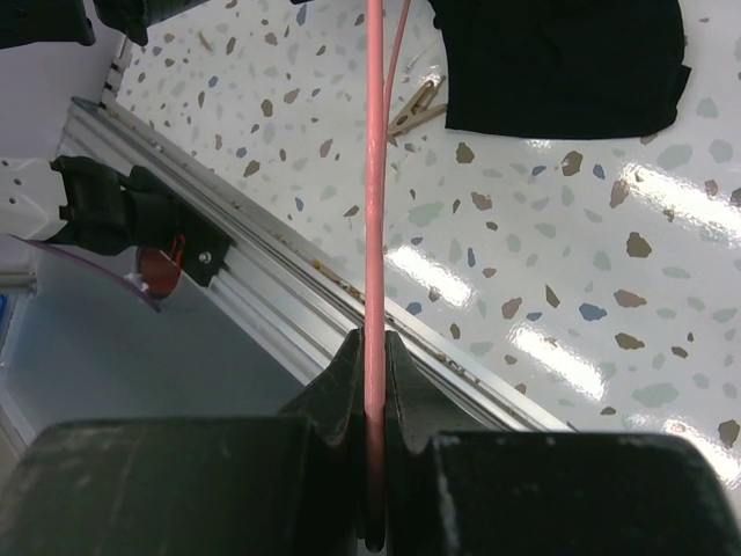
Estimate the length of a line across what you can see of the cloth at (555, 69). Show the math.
True span ≈ 17.3 cm
Edges: (448, 69), (689, 69)
Apparent span = 689 - 448 = 241 px
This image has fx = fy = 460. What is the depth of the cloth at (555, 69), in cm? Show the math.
Distance = focal length · true span / apparent span = 460 · 17.3 / 241 = 33.0 cm
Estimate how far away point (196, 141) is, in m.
0.548
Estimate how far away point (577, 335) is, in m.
0.345
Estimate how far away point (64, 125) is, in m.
0.681
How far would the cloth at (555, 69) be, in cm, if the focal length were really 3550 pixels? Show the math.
Distance = focal length · true span / apparent span = 3550 · 17.3 / 241 = 254.8 cm
